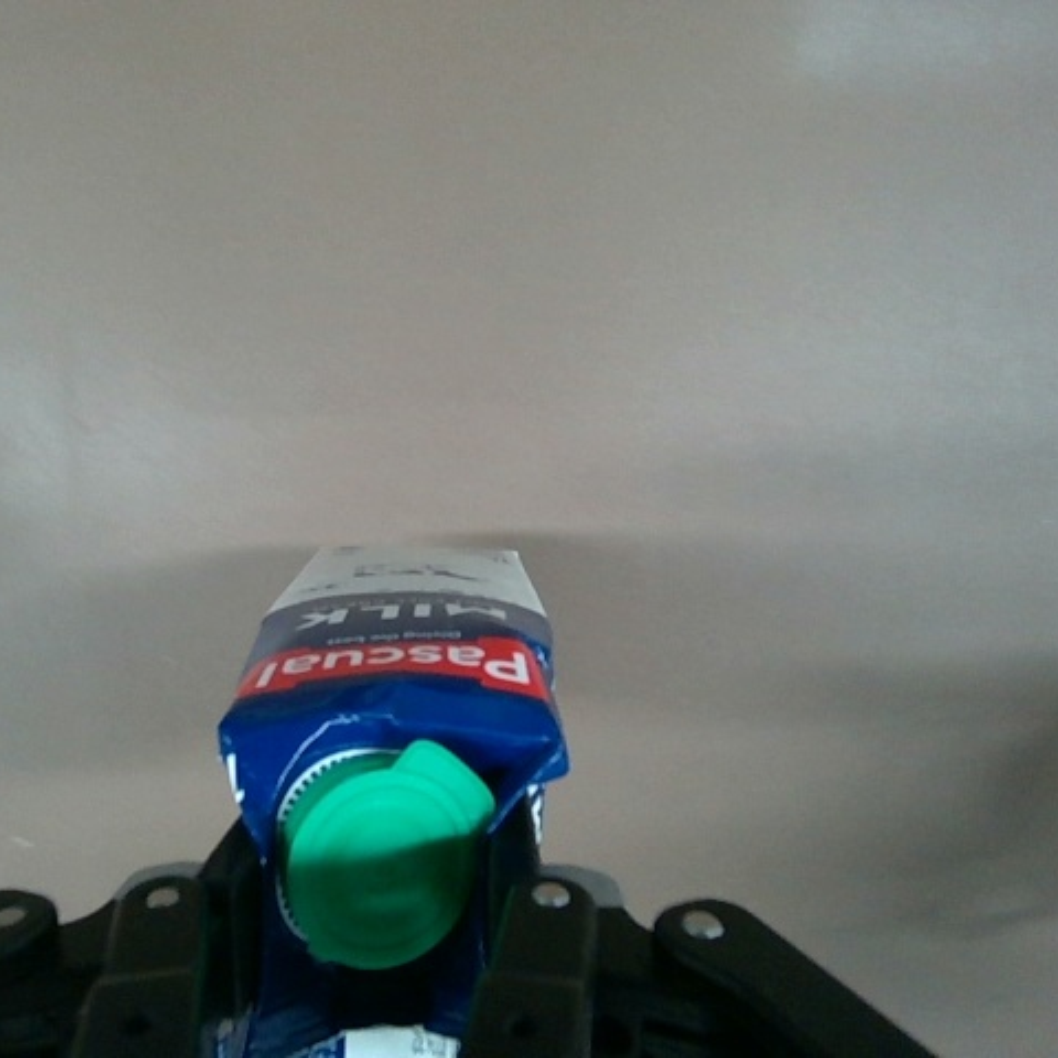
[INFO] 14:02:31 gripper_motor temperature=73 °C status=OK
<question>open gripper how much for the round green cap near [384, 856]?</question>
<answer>30 millimetres</answer>
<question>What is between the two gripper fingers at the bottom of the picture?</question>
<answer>A milk carton</answer>
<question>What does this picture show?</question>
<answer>A black gripper is holding a carton with a green cap in front of a plain greyish-beige surface.</answer>
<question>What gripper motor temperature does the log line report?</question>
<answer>The log reports a gripper motor temperature of 73 °C.</answer>
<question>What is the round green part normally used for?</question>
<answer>Closing the carton</answer>
